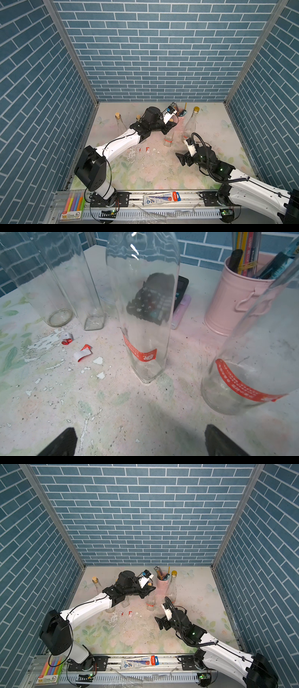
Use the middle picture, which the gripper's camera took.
> Please find the distance between the red label seen at (140, 353) and the gripper's fingertips. (in centimetres) Format: JSON
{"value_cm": 10.0}
